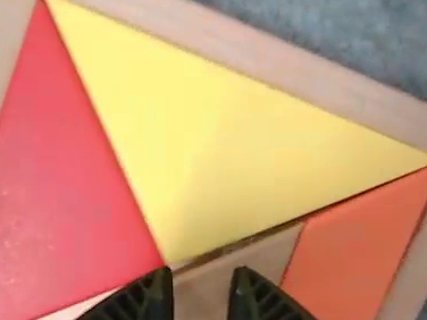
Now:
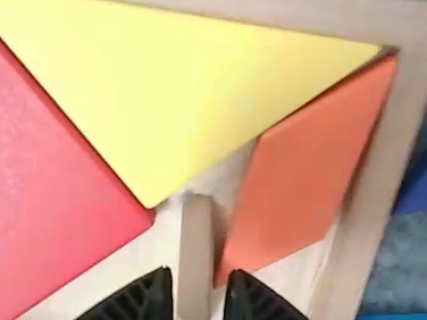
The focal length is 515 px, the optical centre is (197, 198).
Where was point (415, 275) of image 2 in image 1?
out of view
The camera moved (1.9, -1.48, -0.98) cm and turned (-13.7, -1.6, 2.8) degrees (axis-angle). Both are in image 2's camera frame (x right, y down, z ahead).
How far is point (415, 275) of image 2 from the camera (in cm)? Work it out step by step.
Match in image 1: out of view, so can't triangulate
Depth ~ 15.5 cm
